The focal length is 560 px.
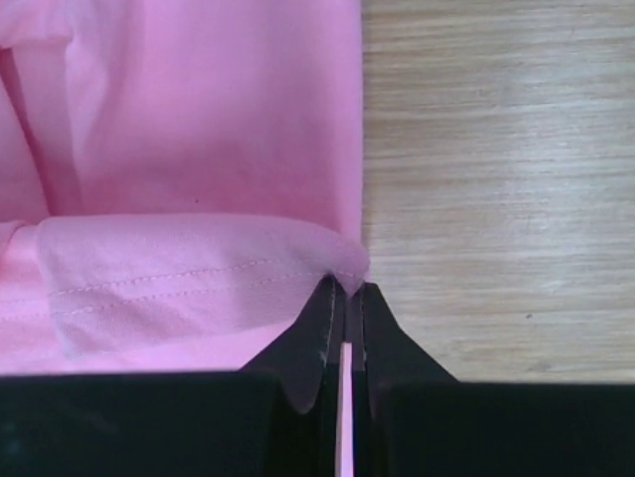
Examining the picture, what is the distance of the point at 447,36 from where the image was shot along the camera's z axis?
17.8cm

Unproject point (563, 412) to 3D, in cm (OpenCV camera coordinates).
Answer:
(1.5, 1.0, 3.3)

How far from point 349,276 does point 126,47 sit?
0.105m

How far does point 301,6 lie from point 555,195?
0.109m

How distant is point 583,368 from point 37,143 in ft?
0.734

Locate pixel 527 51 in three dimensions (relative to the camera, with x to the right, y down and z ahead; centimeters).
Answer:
(6.9, -6.1, 17.7)

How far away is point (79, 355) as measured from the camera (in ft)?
0.537

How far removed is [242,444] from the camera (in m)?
0.036

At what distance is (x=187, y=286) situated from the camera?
0.156m

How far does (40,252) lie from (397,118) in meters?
0.118

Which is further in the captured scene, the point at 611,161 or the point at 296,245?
the point at 611,161

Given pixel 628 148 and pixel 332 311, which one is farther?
pixel 628 148

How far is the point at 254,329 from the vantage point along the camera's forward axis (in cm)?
15.6

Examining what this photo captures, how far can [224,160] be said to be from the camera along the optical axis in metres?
0.194

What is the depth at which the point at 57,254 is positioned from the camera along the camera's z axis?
160 millimetres

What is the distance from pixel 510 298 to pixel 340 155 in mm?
87

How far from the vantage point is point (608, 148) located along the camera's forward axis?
0.609ft

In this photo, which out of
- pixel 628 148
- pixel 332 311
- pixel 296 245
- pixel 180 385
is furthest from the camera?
pixel 628 148

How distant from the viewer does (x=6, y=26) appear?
0.183 metres

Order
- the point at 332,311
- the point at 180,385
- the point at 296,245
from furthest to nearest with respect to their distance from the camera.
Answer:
1. the point at 296,245
2. the point at 332,311
3. the point at 180,385

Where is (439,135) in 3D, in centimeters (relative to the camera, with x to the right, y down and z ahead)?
(4.2, -3.6, 19.1)

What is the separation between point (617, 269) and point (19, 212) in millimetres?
218

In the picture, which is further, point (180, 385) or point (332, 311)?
point (332, 311)
